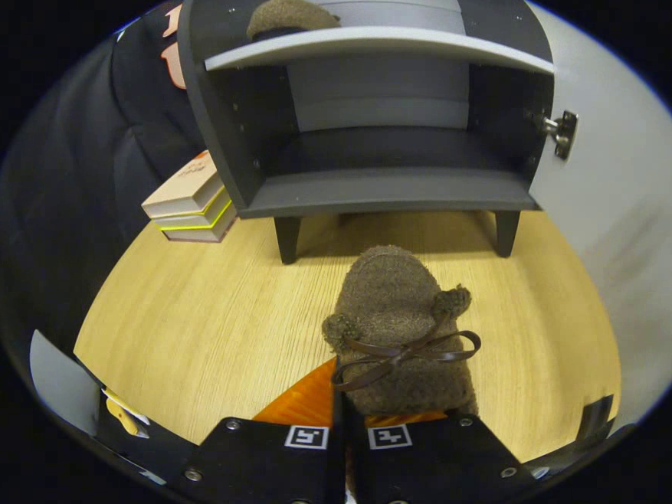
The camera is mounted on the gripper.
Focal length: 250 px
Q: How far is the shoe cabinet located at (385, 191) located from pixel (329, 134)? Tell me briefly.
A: Just about 9.7 inches.
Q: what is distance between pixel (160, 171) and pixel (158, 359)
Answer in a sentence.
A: It's about 30.8 inches.
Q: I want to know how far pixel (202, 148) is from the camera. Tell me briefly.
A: Close to 25.6 inches.
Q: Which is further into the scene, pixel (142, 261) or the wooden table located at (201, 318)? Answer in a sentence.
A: Pixel (142, 261) is further.
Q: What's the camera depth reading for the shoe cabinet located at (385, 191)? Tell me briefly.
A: Estimated at 9.7 inches.
